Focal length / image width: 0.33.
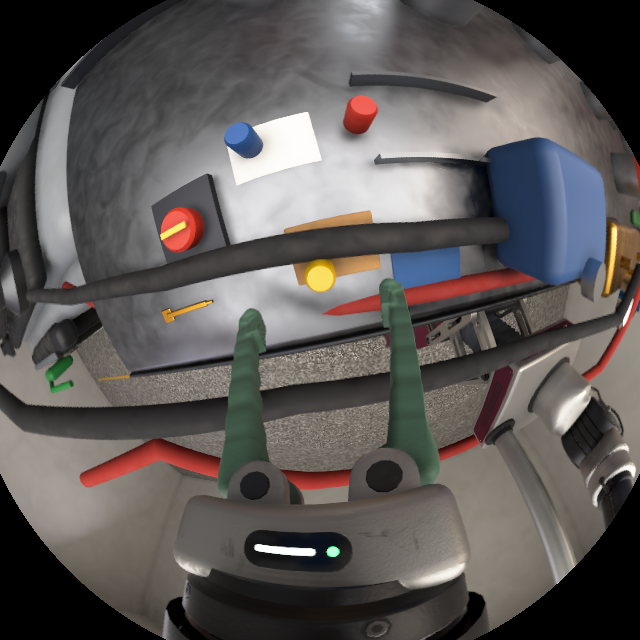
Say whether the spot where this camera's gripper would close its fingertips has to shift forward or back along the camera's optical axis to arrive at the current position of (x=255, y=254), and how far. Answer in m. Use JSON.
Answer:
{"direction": "forward", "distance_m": 0.084}

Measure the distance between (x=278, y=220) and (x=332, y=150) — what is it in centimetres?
13.3

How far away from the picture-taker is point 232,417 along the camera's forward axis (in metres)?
0.073

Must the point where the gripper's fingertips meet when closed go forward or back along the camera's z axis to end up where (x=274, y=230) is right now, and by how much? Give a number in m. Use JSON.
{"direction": "forward", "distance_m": 0.118}

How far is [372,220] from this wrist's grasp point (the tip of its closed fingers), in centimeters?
18.7

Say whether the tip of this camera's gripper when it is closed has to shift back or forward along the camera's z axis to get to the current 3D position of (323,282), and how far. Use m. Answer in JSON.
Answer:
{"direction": "forward", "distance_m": 0.086}

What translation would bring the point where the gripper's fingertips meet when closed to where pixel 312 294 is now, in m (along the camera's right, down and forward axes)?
(-0.012, -0.029, 0.162)

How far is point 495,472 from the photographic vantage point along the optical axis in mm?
1692

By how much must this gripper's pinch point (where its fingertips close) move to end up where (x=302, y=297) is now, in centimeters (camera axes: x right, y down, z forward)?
(-2.8, -2.4, 16.4)

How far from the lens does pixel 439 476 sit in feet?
6.735

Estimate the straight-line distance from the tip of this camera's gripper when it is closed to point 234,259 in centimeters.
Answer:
15.8

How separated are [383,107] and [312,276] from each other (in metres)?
0.296

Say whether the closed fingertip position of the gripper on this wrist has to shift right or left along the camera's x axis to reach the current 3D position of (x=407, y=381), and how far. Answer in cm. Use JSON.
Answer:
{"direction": "right", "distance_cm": 3.2}

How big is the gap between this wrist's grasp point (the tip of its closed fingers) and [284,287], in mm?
171

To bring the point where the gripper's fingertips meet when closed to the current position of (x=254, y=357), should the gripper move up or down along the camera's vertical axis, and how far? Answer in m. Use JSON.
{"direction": "down", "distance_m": 0.033}

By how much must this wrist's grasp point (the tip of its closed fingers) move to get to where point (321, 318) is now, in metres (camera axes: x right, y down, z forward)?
(0.002, 0.009, 0.180)

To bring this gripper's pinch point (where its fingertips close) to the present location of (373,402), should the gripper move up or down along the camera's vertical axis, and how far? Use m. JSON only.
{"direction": "down", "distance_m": 0.104}

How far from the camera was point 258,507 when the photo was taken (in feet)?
0.097

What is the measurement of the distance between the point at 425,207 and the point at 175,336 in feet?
1.690

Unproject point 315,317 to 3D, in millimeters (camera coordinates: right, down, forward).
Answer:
(-7, -4, 353)
